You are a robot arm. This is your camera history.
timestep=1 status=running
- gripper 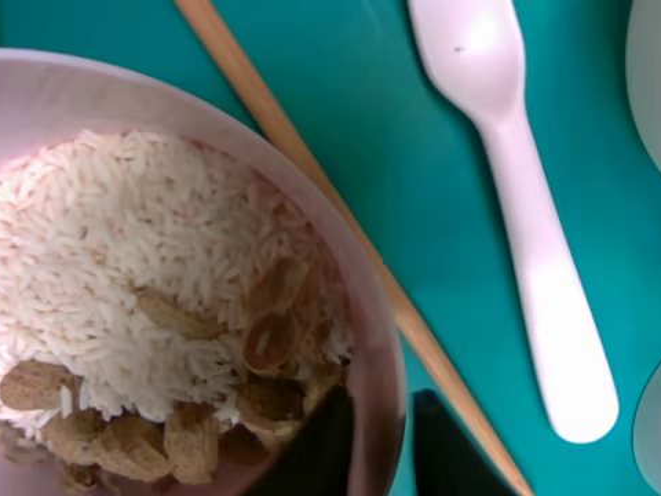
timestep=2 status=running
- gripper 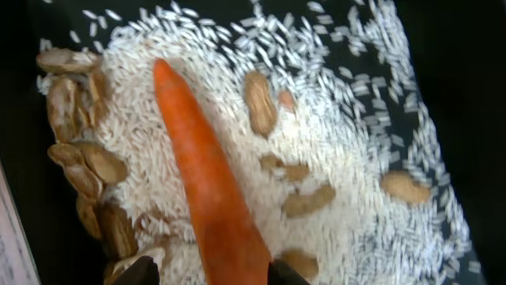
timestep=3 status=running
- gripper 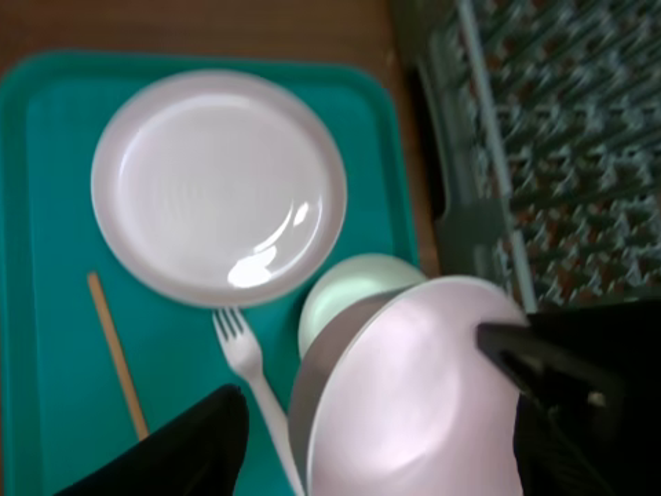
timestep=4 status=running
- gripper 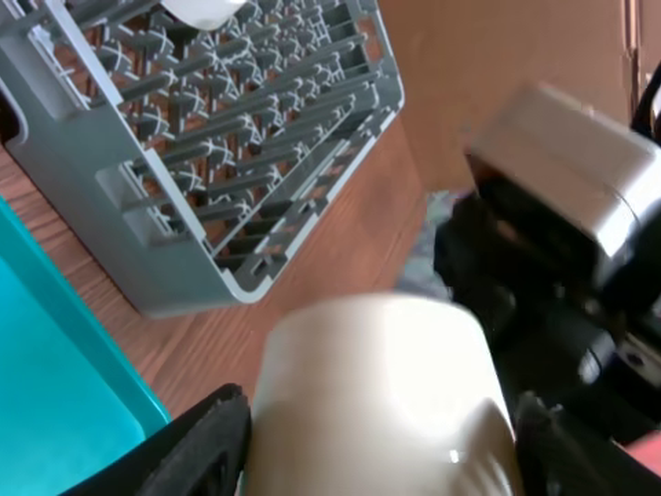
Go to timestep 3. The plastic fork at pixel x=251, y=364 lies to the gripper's left.
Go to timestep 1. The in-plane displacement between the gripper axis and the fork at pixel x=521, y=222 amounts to 3.9 centimetres to the right and 2.4 centimetres up.
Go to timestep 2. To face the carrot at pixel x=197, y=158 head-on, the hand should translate 0.6 centimetres to the left and 1.4 centimetres up.
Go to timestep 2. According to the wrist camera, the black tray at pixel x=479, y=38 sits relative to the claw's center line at 5.9 centimetres up.
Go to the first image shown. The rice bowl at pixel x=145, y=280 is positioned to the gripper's left.
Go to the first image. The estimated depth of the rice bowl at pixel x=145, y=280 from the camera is 9.9 centimetres.
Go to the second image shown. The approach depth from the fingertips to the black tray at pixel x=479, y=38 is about 6.3 centimetres.
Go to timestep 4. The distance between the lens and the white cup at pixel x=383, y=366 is 8.7 centimetres.
